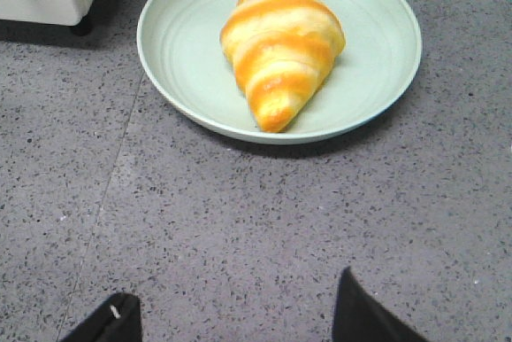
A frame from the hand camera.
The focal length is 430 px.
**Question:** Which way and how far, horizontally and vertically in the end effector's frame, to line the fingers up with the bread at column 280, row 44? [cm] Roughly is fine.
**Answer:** Right 3 centimetres / up 7 centimetres

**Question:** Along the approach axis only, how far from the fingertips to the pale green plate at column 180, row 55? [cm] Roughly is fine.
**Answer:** 25 centimetres

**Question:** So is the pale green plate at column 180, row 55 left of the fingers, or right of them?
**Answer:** Left

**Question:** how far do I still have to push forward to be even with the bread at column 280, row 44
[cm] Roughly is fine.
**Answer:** 19 centimetres

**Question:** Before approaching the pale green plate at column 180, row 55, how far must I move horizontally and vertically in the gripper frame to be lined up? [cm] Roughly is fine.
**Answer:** Left 4 centimetres / up 6 centimetres

